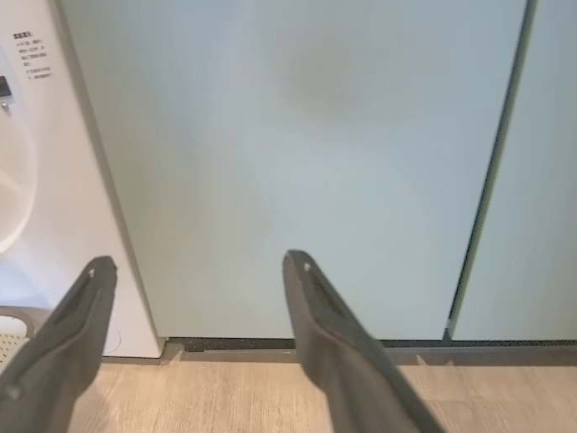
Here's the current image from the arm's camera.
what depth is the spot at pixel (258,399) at 60.5 centimeters
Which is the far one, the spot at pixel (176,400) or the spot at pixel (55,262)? the spot at pixel (176,400)
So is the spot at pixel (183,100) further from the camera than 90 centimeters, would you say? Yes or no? no
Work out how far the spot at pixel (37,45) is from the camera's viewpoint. 35.1 centimeters
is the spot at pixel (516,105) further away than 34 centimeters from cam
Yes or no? yes
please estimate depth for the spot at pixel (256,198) 46.7 centimeters
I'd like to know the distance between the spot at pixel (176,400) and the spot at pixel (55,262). 27.4 centimeters
